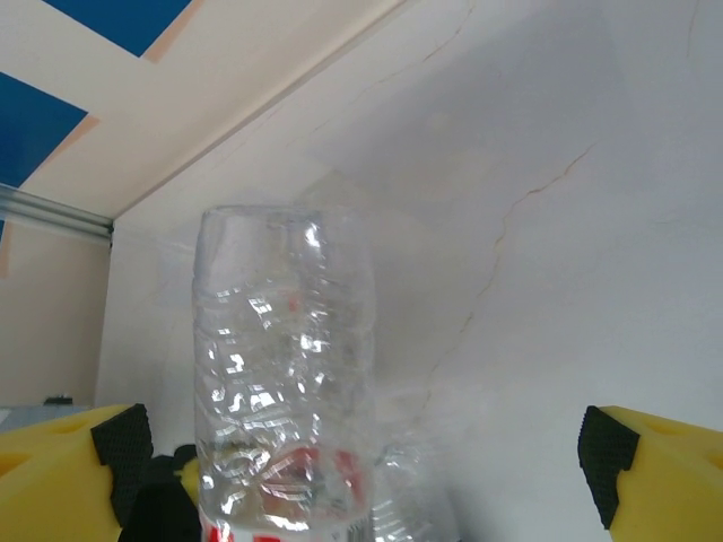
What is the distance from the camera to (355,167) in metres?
0.42

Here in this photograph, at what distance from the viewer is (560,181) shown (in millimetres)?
294

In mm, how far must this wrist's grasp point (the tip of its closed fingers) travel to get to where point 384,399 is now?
255

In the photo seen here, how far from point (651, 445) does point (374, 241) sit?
0.32 meters

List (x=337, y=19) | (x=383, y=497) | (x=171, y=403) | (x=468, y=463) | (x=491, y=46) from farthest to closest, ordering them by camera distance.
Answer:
(x=171, y=403)
(x=337, y=19)
(x=491, y=46)
(x=383, y=497)
(x=468, y=463)

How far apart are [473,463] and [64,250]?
0.76 metres

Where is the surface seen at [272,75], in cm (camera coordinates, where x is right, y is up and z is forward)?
(-10.2, 23.1, 52.1)

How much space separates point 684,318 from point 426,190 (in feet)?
0.64

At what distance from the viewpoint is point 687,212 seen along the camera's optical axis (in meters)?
0.24

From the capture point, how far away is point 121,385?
1.981 ft

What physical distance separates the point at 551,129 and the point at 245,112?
399mm

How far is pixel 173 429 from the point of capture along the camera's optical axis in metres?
0.50

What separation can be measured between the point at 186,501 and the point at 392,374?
0.18 metres

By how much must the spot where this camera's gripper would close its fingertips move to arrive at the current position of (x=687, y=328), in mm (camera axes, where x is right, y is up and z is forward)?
(173, 3, 140)

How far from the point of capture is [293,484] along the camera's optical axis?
155 mm

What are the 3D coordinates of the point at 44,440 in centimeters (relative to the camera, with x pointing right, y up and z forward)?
(-5.3, -2.8, 7.3)

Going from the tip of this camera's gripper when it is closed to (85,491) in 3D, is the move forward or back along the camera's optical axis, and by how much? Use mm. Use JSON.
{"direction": "back", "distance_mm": 19}

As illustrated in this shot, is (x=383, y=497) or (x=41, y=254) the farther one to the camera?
(x=41, y=254)

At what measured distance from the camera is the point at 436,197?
0.35 meters

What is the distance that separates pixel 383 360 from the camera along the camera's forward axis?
1.144 feet

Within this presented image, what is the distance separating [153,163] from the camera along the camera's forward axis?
65.6cm

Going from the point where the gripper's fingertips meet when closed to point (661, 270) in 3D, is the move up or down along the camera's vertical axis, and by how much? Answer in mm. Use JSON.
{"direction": "up", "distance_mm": 34}

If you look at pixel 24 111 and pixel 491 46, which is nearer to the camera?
pixel 491 46

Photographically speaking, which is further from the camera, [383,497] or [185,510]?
[383,497]

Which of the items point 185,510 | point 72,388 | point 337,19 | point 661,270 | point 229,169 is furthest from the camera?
point 72,388

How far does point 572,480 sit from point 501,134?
235 millimetres

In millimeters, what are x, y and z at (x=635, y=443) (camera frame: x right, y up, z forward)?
(48, -30, 77)
